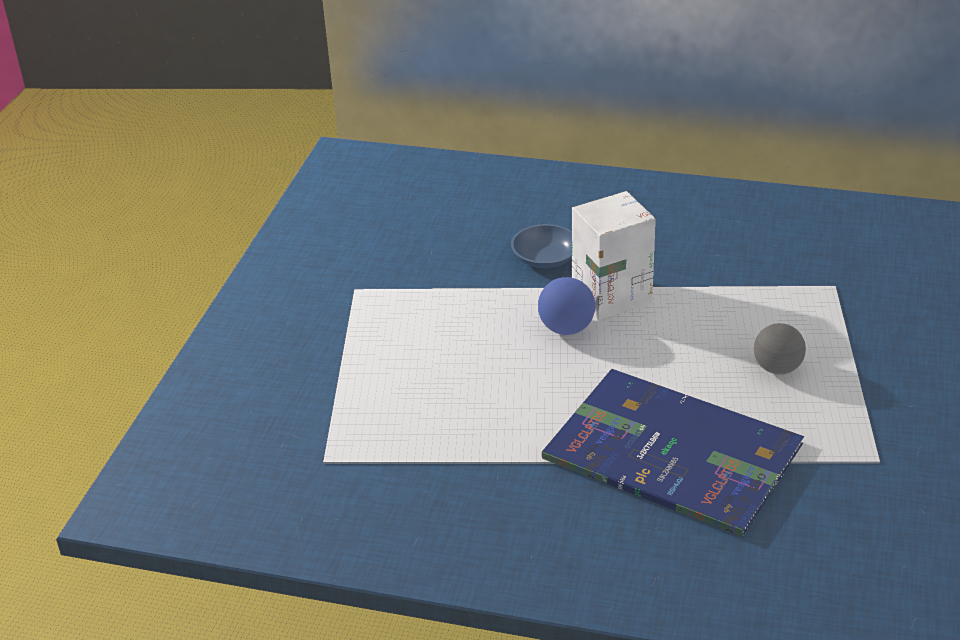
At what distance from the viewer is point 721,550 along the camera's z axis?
1436 mm

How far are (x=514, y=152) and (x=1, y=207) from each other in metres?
2.040

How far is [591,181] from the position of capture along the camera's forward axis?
1972mm

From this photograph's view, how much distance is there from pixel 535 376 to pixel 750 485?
0.287 meters

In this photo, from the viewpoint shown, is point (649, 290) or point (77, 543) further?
point (649, 290)

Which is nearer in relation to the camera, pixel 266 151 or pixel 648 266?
pixel 648 266

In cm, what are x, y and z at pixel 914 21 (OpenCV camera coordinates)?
(55.0, -37.8, 186.4)

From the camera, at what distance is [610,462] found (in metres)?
1.522

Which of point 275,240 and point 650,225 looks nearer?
point 650,225

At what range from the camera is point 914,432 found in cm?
155.9

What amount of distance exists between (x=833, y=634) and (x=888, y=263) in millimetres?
601

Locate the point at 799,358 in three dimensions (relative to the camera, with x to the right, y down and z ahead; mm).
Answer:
(349, 42, 1609)

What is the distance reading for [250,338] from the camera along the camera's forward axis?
68.16 inches

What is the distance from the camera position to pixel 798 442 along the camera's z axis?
5.035 feet

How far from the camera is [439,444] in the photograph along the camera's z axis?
1.569 metres

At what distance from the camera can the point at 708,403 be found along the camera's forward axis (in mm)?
1589

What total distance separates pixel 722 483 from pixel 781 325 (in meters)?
0.220

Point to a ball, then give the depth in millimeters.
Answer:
[566, 306], 1664 millimeters

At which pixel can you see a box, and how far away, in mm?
[614, 253], 1677 mm
